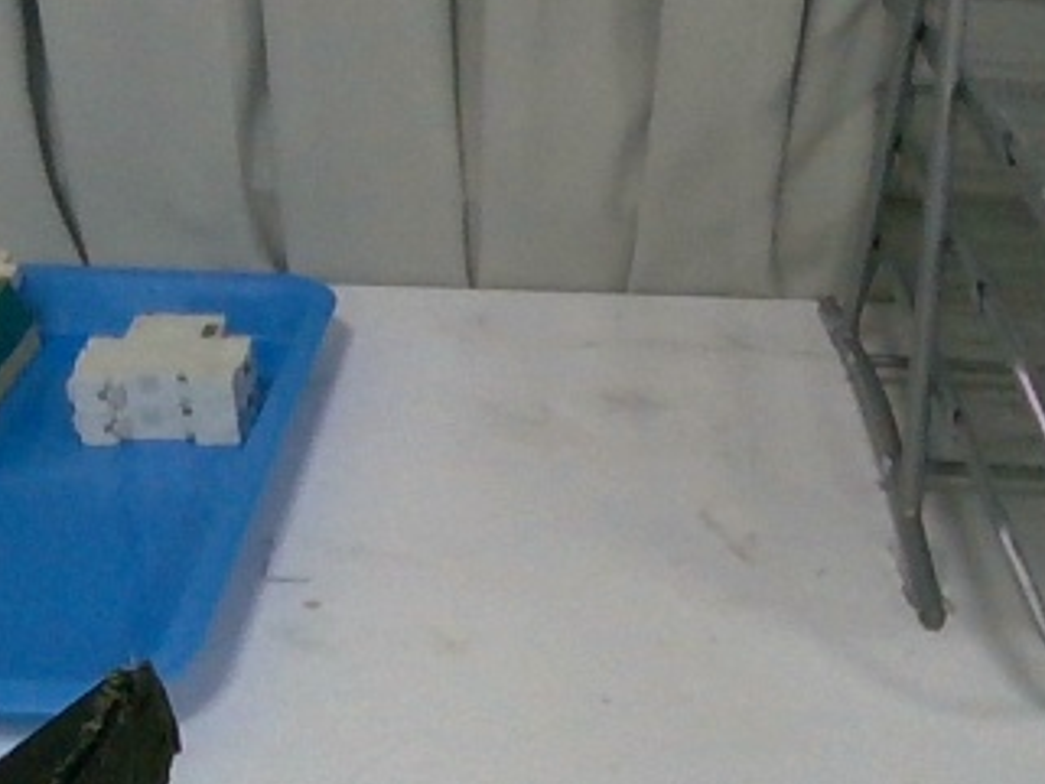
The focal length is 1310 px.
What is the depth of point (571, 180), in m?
0.698
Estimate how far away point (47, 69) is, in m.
0.669
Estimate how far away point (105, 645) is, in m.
0.484
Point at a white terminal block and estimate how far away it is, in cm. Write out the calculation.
Location: (174, 375)
Endpoints: (69, 380), (255, 380)
Size in the image = 255 - 69 = 186 px
Real size ~ 8.4 cm
Distance = focal length * real size / size in the image = 1310 * 8.4 / 186 = 59.2 cm
